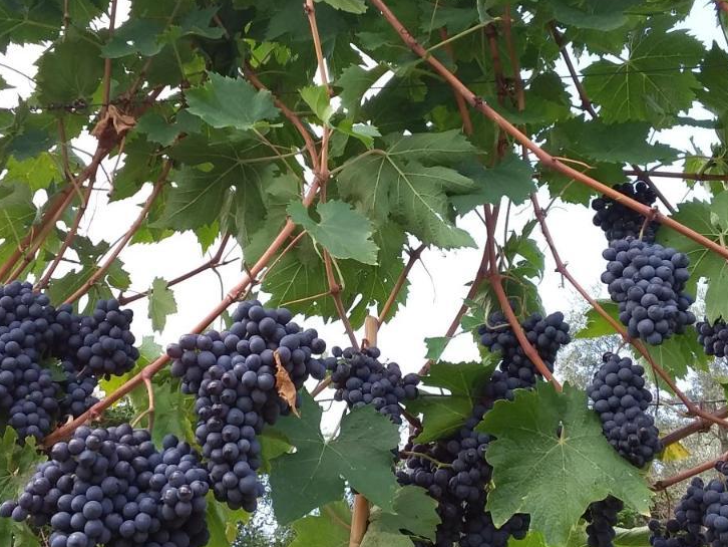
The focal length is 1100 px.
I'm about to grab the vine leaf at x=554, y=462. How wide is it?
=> 11.8 centimeters.
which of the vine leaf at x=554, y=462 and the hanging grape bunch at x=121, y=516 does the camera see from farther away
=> The vine leaf.
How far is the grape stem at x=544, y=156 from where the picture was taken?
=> 86.6 centimeters.
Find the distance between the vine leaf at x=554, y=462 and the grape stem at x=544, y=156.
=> 24.9 centimeters.
